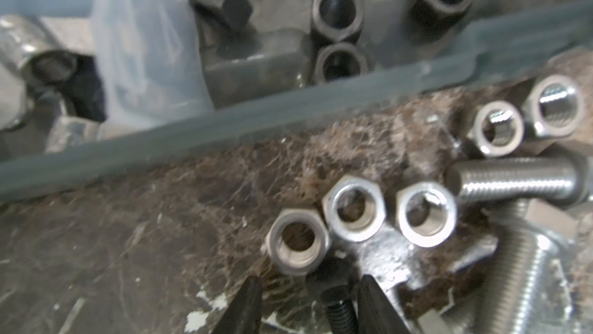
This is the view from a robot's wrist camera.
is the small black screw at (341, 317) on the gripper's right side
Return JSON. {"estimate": true}
